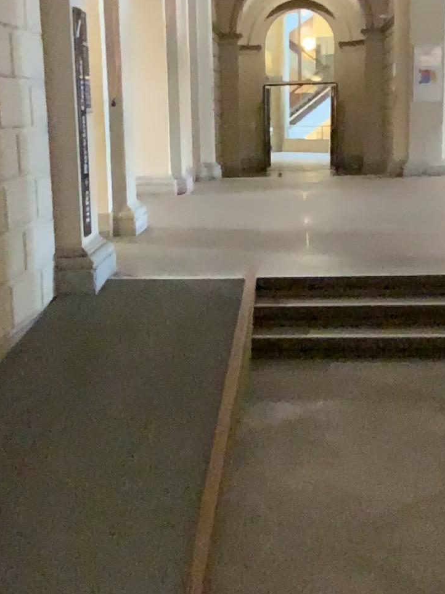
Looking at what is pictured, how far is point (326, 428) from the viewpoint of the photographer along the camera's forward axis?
4767mm

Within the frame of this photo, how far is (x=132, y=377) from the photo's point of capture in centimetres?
494

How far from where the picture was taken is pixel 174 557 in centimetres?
331

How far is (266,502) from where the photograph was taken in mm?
3916
